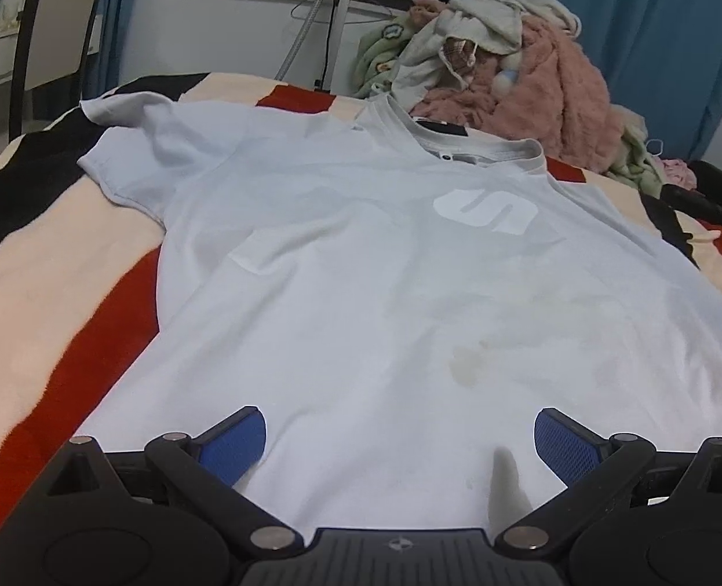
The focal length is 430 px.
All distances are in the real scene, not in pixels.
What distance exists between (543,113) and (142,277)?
3.548 feet

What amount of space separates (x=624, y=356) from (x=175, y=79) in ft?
2.06

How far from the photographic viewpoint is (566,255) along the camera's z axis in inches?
13.40

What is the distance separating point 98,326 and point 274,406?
102mm

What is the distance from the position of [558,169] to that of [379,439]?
572 mm

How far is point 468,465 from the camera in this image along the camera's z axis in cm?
16.4

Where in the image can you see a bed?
[20, 310]

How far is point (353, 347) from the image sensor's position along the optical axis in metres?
0.21

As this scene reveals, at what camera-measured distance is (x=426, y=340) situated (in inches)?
8.86

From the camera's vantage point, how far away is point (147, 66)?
4.792 ft

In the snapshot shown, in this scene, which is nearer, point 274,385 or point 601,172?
point 274,385

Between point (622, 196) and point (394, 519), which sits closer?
point (394, 519)

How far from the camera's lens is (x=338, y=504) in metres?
0.14

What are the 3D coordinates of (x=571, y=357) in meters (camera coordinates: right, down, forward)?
(0.125, 0.038, 0.234)

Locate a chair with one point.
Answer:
(58, 21)

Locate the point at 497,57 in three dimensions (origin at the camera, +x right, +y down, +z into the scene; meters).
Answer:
(0.372, -0.680, 1.055)

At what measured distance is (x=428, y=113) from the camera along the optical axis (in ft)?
3.68

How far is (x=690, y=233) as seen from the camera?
57.5 cm

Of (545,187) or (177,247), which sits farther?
(545,187)
